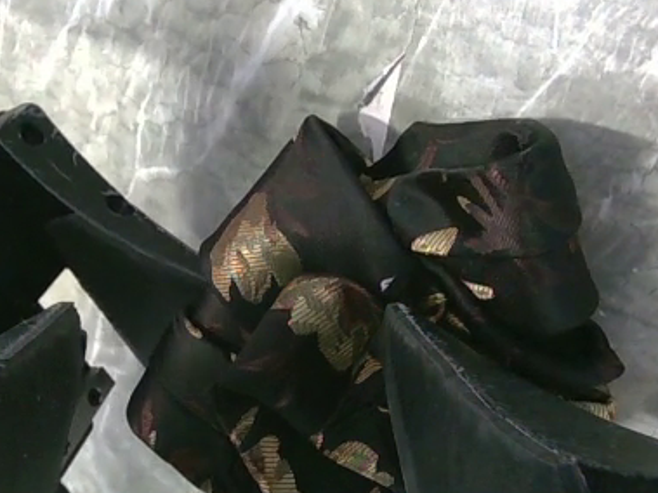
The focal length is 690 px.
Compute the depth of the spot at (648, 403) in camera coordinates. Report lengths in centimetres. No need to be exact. 14
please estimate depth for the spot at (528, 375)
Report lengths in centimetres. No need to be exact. 13
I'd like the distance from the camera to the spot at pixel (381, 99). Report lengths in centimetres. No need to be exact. 17
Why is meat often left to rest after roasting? Resting helps the meat keep its juices when it is cut.
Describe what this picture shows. A black gripper is around a crumpled piece of dark, shiny fabric with gold and reddish-brown patterns, lying on a scuffed silvery-grey surface.
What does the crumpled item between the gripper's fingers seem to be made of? Shiny, satin-like fabric
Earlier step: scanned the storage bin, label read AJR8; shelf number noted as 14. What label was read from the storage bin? AJR8
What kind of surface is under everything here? A scuffed, silvery-grey surface
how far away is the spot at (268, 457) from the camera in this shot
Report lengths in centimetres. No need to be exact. 15
